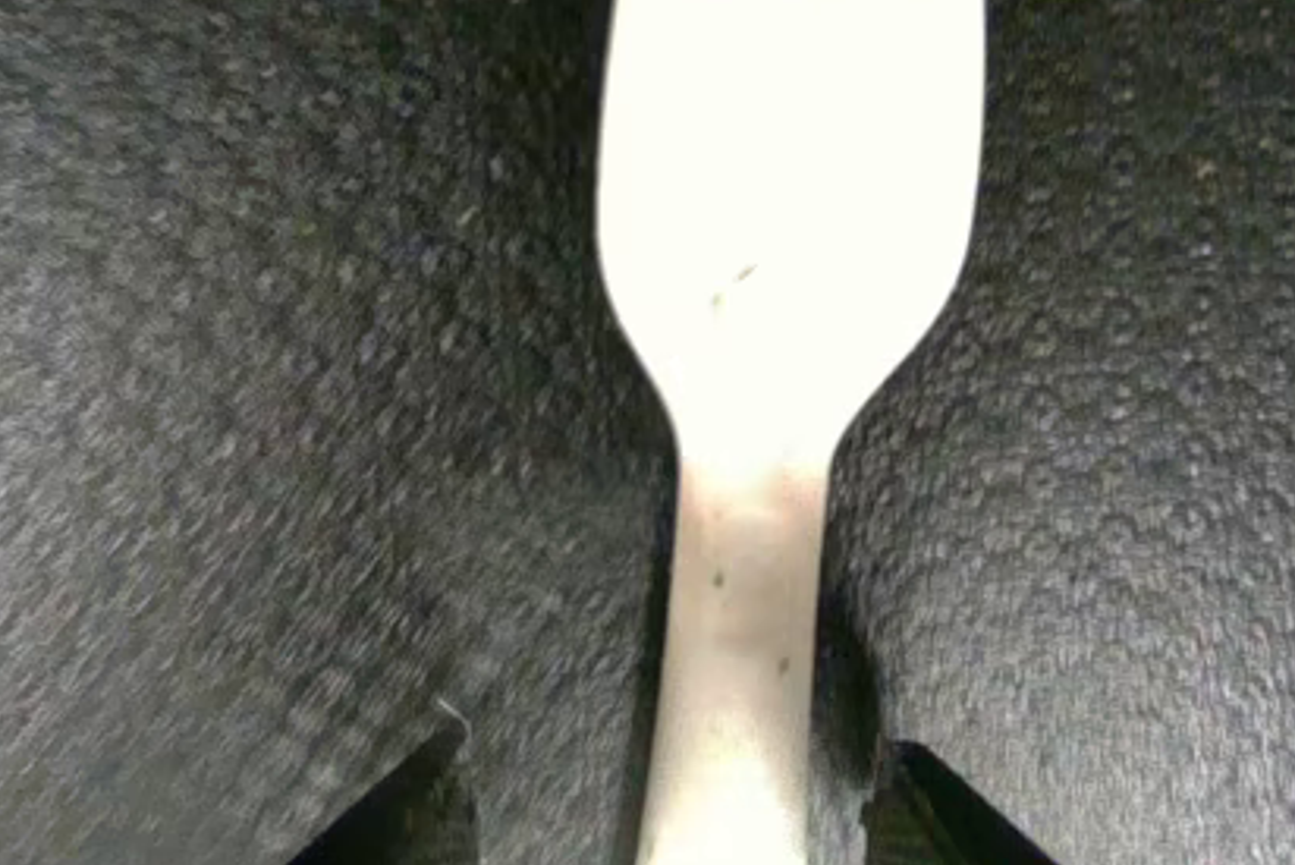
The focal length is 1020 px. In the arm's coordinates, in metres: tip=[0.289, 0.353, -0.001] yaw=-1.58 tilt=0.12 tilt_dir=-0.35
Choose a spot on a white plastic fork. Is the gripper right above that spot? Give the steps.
White plastic fork: at (790, 146)
Going straight down, the gripper lands at: (670, 789)
Offset right in the image ≈ 0.009 m
Offset up in the image ≈ 0.058 m
Image right, in the arm's axes = (cos(yaw), sin(yaw)) = (cos(-1.58), sin(-1.58)) = (-0.009, -1.000)
Image up, in the arm's axes = (-sin(yaw), cos(yaw)) = (1.000, -0.009)
Move = offset right · image right + offset up · image up = 0.009 · (-0.009, -1.000) + 0.058 · (1.000, -0.009) = (0.058, -0.010) m
Target = tip + move = (0.289, 0.353) + (0.058, -0.010) = (0.347, 0.343) m
Length of the move = √(0.058² + (-0.010)²) = 0.059 m
Lined up (within 0.02 m)? 0.059 ≥ 0.02, so no
